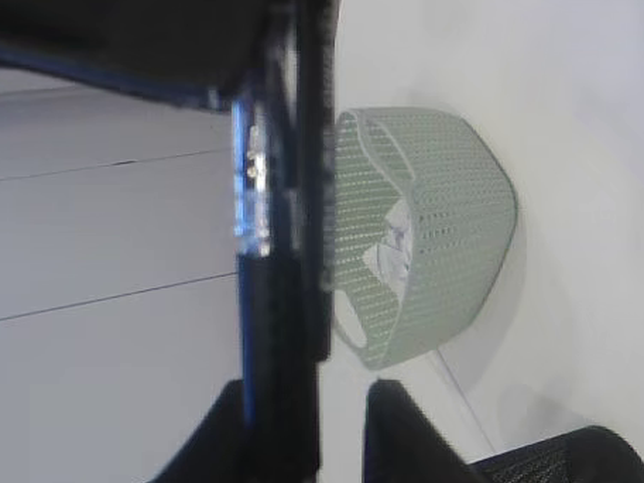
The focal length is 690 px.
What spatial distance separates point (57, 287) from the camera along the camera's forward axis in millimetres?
1334

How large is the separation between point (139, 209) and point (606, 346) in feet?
3.939

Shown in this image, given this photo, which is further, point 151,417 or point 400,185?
point 151,417

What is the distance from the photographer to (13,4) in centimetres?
7.0

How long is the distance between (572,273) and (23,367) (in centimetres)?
104.2

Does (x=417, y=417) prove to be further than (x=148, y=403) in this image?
No

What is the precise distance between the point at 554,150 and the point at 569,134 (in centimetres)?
1.9

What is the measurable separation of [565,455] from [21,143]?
1.465 meters

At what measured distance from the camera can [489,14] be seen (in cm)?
49.5

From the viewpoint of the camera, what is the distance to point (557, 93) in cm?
44.4

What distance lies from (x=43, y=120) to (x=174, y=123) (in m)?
0.307

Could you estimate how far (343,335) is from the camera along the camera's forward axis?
62.9 cm

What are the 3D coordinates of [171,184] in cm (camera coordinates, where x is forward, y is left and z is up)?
(155.5, 33.9, 12.9)

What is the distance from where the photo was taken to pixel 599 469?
43.8 cm

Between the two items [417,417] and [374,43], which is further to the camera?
[374,43]

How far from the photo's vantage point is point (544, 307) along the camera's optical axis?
0.501 metres

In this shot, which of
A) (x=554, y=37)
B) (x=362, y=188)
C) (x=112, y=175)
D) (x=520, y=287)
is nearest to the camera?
(x=554, y=37)

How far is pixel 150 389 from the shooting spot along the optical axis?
3.995ft

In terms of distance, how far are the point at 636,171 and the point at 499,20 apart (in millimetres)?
154

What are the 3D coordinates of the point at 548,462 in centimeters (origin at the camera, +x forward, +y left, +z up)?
(44.4, -14.2, -13.9)

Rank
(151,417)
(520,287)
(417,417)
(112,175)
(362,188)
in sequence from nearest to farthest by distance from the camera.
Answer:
(417,417) < (520,287) < (362,188) < (151,417) < (112,175)

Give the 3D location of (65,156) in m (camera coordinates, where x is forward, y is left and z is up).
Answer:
(1.577, 0.585, 0.195)

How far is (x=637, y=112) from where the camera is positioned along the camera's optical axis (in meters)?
0.385
